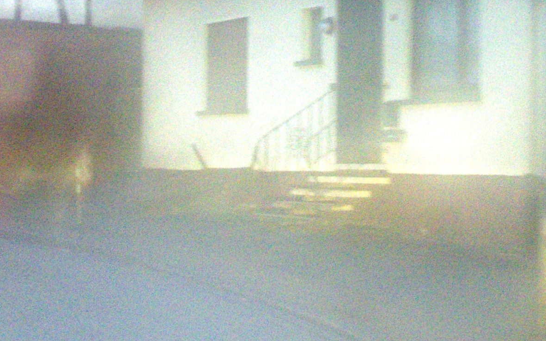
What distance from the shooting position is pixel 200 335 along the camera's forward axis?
36.3 ft

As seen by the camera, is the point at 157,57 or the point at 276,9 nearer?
the point at 276,9

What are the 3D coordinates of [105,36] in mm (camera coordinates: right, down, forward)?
(-2902, -2302, 27350)

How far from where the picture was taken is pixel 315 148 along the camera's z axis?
70.6 ft

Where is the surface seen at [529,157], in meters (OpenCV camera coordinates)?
(2.78, -0.14, 17.19)

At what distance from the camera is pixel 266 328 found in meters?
11.1

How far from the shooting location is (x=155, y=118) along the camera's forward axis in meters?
26.4

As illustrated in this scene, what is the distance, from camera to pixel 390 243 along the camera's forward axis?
17918mm

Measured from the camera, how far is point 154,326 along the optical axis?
38.1 ft

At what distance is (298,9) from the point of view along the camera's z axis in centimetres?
2185

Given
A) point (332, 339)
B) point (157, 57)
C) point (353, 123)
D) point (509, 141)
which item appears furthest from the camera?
point (157, 57)

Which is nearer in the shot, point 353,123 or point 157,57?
point 353,123

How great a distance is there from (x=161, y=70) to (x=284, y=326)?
1531cm

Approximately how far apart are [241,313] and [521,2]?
21.7 feet

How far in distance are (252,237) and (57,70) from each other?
9.95m

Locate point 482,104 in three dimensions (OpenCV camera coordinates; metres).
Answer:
(2.38, -0.74, 17.94)

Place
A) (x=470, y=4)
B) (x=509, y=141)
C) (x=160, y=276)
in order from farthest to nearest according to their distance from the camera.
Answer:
(x=470, y=4) > (x=509, y=141) > (x=160, y=276)

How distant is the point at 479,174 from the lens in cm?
1805

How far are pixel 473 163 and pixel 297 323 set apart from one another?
6891mm

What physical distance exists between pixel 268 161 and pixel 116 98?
545 cm

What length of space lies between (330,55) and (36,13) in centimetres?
730

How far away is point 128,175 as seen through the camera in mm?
27511

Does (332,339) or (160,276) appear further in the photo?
(160,276)
